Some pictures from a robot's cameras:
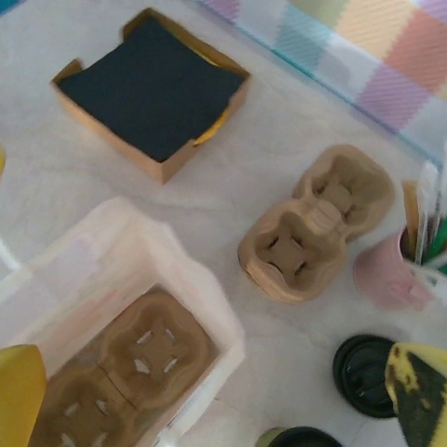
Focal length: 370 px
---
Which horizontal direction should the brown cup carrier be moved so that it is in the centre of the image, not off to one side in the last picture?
Left
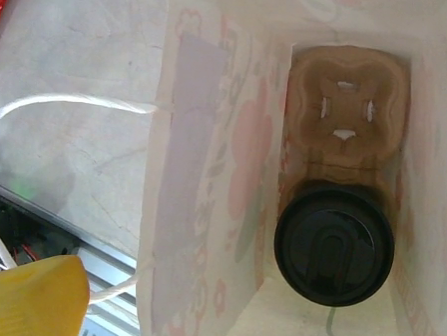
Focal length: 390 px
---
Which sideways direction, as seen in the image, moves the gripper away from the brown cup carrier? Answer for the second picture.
Left
